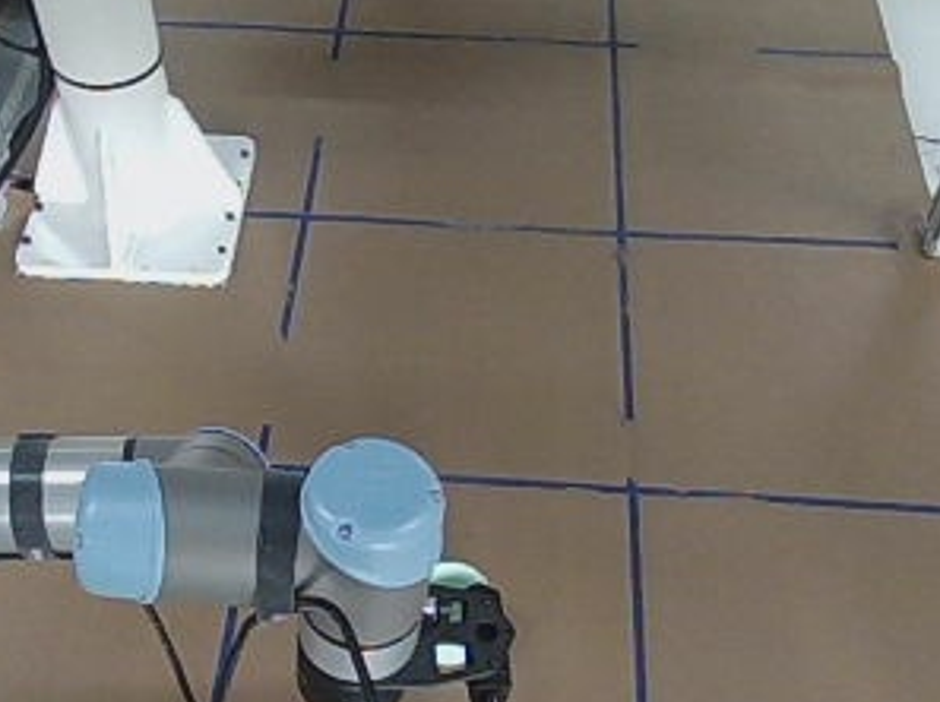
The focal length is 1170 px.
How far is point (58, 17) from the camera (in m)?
1.209
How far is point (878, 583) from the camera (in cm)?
117.4
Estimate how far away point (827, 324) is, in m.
1.378
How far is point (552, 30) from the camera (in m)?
1.722
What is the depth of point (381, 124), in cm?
159.2
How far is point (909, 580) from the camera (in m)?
1.177
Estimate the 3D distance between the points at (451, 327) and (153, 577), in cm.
82.2
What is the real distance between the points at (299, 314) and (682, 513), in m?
0.506
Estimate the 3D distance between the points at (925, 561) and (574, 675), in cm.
38.9
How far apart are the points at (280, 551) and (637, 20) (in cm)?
140.8
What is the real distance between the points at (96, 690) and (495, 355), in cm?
58.0
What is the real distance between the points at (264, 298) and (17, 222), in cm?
33.8
